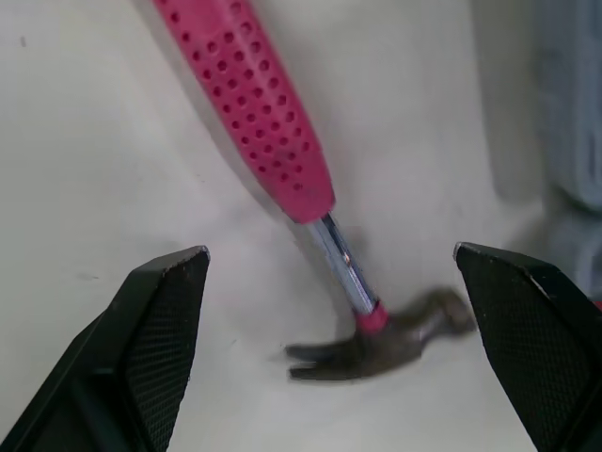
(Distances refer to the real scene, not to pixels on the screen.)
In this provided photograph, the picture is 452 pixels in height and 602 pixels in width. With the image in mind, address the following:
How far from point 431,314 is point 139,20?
12.9cm

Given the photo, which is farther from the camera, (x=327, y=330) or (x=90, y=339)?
(x=327, y=330)

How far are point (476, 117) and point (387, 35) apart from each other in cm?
3.6

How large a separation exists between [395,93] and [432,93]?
0.035 feet

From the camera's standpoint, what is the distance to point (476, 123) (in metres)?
0.11

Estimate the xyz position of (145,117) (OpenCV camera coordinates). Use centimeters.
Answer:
(-4.3, -2.9, 9.8)

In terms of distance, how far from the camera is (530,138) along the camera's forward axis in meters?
0.11

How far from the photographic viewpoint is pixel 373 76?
3.98 inches

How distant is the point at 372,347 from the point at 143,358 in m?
0.09

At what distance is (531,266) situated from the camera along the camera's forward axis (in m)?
0.07

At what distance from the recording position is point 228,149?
0.344ft

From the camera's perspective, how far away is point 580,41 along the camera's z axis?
86mm

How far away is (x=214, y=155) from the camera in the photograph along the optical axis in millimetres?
105

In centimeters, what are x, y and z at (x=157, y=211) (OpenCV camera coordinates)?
(-4.3, -0.5, 10.8)

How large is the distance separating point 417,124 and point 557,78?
3.6 cm

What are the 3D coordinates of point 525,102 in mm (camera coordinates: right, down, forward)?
(62, -35, 102)

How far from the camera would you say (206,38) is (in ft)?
0.27

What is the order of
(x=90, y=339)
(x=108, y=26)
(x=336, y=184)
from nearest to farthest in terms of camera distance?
(x=90, y=339), (x=108, y=26), (x=336, y=184)

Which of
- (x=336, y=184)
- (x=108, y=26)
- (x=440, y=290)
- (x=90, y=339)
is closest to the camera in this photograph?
(x=90, y=339)

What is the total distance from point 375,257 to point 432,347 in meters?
0.05

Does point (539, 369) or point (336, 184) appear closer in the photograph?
point (539, 369)

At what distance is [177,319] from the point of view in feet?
0.25

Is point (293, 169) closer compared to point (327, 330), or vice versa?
point (293, 169)
